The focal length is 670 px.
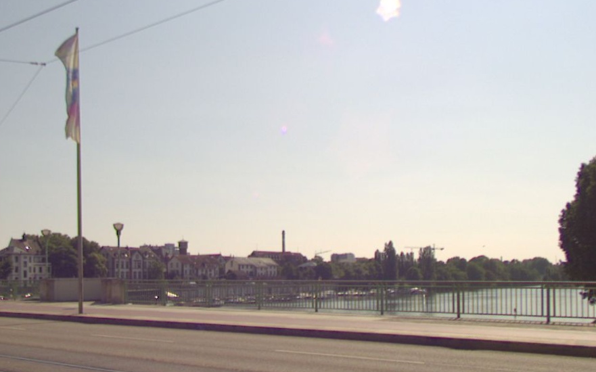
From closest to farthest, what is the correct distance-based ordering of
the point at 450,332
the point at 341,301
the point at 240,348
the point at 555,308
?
the point at 240,348, the point at 450,332, the point at 555,308, the point at 341,301

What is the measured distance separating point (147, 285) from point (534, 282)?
15274mm

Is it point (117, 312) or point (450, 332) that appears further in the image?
point (117, 312)

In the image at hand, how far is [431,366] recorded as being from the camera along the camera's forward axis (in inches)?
440

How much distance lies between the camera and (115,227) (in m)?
28.6

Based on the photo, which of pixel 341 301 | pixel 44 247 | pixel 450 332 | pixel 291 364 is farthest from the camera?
pixel 44 247

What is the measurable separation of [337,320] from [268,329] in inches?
115

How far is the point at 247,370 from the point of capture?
9.20 metres

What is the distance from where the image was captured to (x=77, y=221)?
23.0 meters

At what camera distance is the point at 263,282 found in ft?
78.8

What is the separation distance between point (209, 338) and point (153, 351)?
346cm

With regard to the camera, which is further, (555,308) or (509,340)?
(555,308)

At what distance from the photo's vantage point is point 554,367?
1124cm

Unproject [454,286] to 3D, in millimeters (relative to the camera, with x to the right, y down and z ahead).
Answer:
(4513, 2886, 20192)

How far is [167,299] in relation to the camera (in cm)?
2677

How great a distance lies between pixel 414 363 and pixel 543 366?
79.3 inches

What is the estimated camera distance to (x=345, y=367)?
1065 cm

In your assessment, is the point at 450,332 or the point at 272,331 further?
the point at 272,331

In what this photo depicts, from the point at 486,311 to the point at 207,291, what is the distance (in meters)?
10.6

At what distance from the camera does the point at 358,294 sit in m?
21.8

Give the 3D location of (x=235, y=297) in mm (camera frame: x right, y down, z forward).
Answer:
(-2332, 4007, 24727)

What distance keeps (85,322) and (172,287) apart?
553cm

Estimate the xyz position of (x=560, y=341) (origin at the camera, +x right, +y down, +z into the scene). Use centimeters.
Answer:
(522, 305, 1400)
